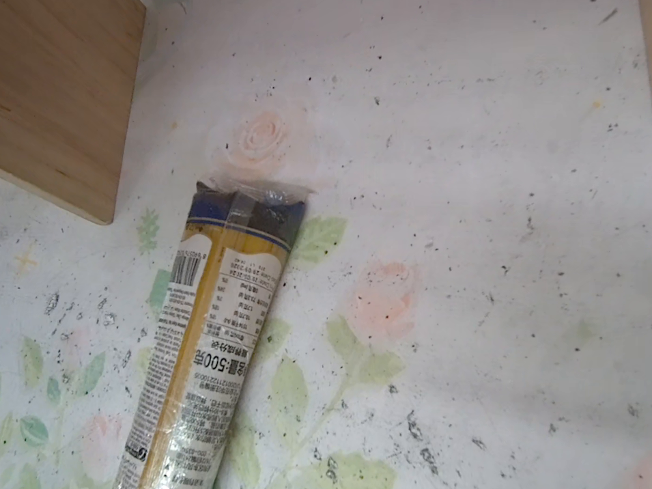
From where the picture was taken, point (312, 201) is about 0.307 meters away.
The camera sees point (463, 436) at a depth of 0.218 meters.
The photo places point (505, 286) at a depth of 0.235 meters.
